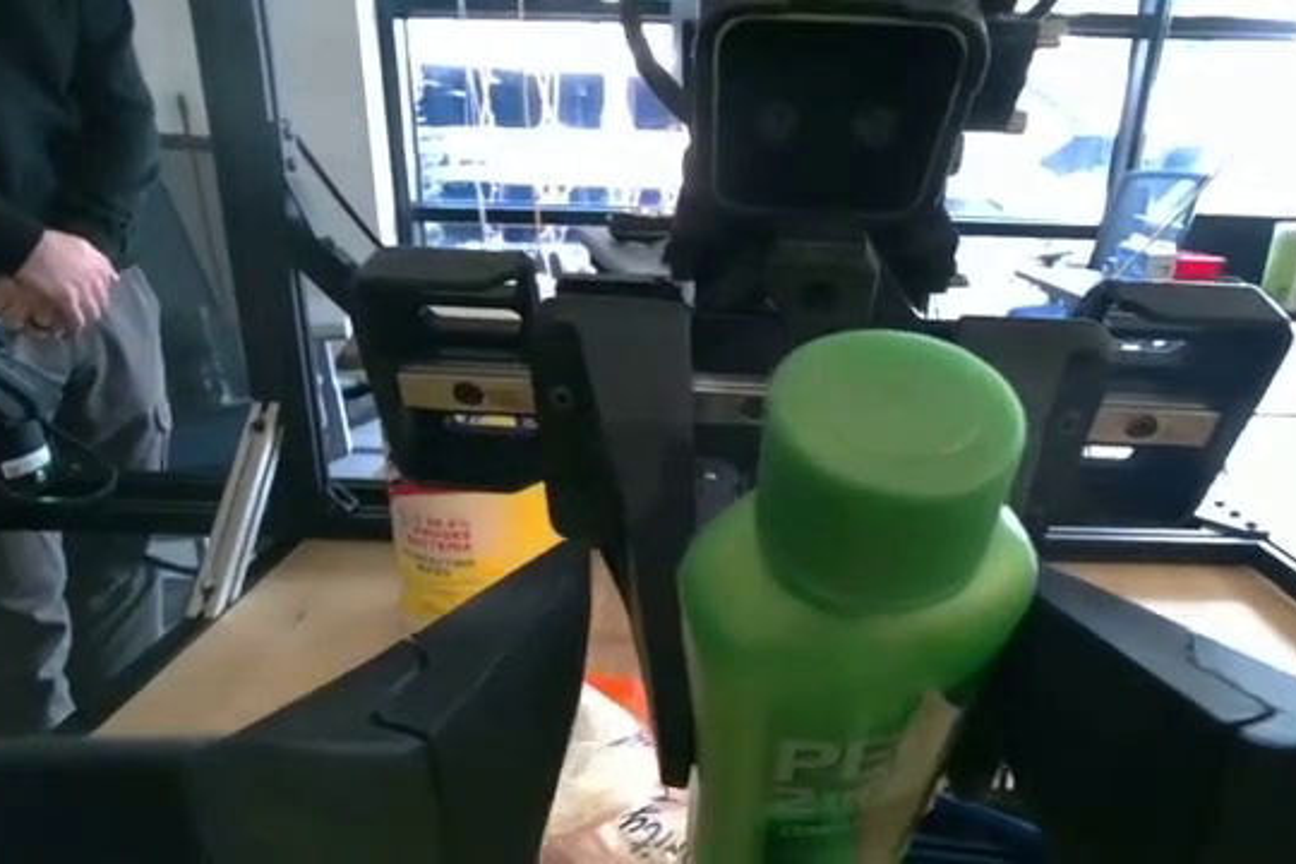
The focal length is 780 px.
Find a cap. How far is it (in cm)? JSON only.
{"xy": [896, 423], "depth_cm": 6.8}
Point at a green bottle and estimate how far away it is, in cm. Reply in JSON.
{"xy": [858, 577], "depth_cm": 6.8}
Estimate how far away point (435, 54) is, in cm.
323.5
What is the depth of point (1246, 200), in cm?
325.3
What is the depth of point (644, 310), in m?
0.141
